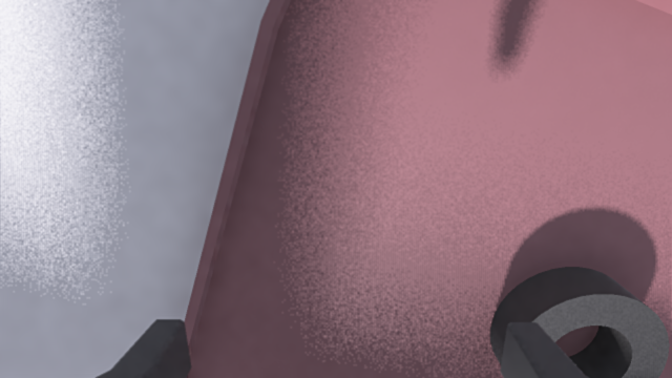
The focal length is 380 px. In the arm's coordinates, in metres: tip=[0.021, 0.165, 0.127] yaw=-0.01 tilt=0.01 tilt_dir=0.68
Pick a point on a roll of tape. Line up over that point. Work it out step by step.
Roll of tape: at (585, 306)
Where the gripper would land: (343, 248)
Offset right in the image: about 0.085 m
Offset up in the image: about -0.012 m
Image right, in the arm's axes = (cos(yaw), sin(yaw)) = (cos(-0.01), sin(-0.01)) = (1.000, -0.010)
Image up, in the arm's axes = (-sin(yaw), cos(yaw)) = (0.010, 1.000)
Move = offset right * image right + offset up * image up = 0.085 * (1.000, -0.010) + (-0.012) * (0.010, 1.000) = (0.085, -0.013) m
New position = tip + move = (0.021, 0.165) + (0.085, -0.013) = (0.106, 0.152) m
Length of the move = sqrt(0.085^2 + (-0.013)^2) = 0.086 m
Lined up to begin with (within 0.02 m)? 0.086 >= 0.02, so no
